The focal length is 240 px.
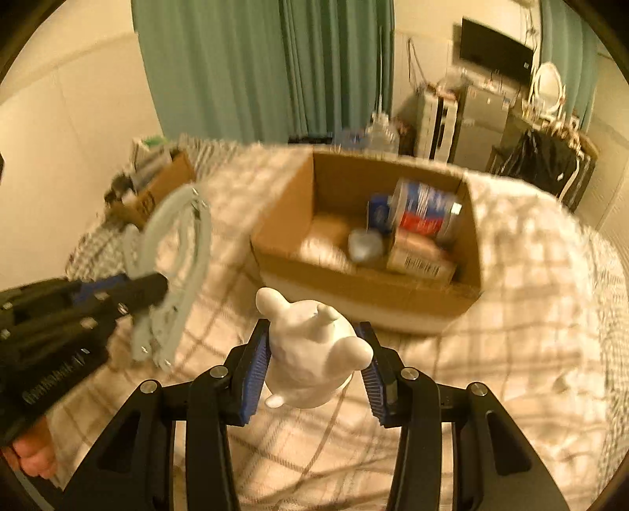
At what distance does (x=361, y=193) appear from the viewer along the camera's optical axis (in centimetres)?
35.1

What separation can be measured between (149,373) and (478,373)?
0.370 meters

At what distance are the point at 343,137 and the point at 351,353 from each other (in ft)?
6.585

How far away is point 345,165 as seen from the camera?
321 millimetres

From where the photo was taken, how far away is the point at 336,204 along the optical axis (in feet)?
1.257

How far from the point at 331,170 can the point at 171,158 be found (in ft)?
1.334

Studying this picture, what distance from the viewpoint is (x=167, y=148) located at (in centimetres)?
46.3

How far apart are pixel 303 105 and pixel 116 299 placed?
238.0cm

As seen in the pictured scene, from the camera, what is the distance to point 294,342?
95 millimetres

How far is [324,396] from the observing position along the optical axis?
0.360 feet

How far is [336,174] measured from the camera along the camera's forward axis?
33.8cm

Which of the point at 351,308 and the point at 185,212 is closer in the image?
the point at 185,212

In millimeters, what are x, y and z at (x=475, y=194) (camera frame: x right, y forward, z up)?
(321, 391, 139)

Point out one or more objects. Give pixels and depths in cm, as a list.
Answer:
- large open cardboard box (366,291): 21.7 cm
- red-and-blue labelled bottle (427,212): 26.2 cm
- barcoded carton (421,260): 23.7 cm
- white animal figurine (311,350): 9.1 cm

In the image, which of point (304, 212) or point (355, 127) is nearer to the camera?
point (304, 212)

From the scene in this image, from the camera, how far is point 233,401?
62 millimetres

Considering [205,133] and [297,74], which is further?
[297,74]

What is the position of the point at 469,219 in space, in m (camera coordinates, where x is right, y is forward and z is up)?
(0.180, 0.237, 0.052)
